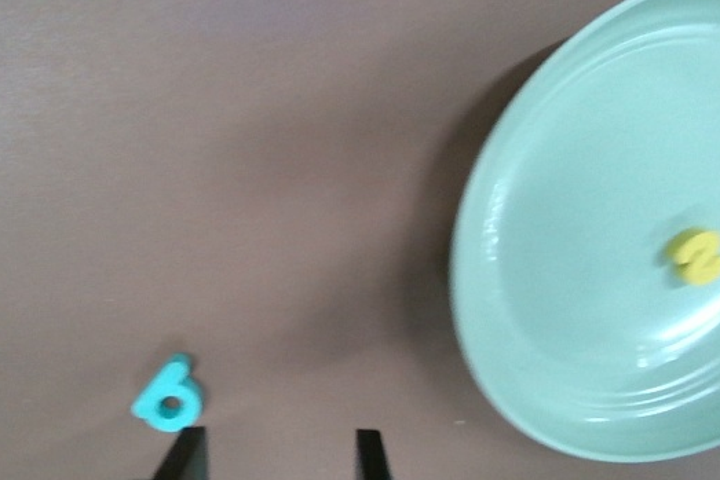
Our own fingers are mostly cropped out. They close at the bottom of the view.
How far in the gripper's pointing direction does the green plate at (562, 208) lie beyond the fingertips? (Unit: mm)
Along the gripper's pointing direction, the green plate at (562, 208) lies ahead of the fingertips by 63 millimeters.
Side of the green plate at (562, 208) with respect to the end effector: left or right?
Horizontally, the green plate at (562, 208) is offset from the gripper to the right.
